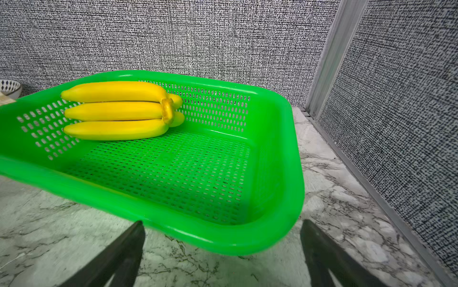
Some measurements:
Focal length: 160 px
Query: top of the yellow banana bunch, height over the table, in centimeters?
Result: 10.5
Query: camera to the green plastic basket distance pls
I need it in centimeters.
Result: 25.5
